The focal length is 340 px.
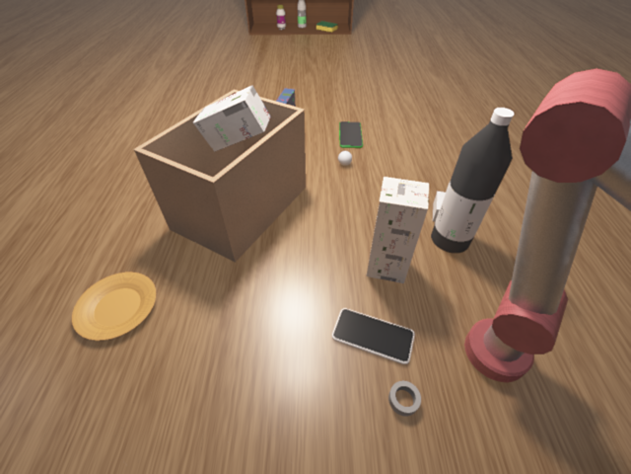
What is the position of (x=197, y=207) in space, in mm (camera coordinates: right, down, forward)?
(-232, -57, 679)

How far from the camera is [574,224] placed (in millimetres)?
376

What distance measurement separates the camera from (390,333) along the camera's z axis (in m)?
0.63

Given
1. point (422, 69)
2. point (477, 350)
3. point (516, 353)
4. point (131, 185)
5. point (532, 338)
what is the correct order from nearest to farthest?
point (532, 338) → point (516, 353) → point (477, 350) → point (131, 185) → point (422, 69)

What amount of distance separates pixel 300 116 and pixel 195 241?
36.8 centimetres

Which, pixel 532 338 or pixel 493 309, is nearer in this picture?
pixel 532 338

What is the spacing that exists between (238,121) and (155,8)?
197.0 cm

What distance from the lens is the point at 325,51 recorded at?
5.266 feet

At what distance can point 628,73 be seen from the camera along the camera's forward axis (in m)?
1.44

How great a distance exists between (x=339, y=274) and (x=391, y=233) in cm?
16.5

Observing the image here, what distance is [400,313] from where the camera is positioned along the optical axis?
0.67m

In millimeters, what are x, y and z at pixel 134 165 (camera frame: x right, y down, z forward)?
(-523, -207, 996)

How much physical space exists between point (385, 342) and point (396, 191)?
26.9 centimetres

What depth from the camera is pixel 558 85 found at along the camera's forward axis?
1.158 feet

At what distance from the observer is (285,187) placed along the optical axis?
82.6cm

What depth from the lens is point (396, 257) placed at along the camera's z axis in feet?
2.17
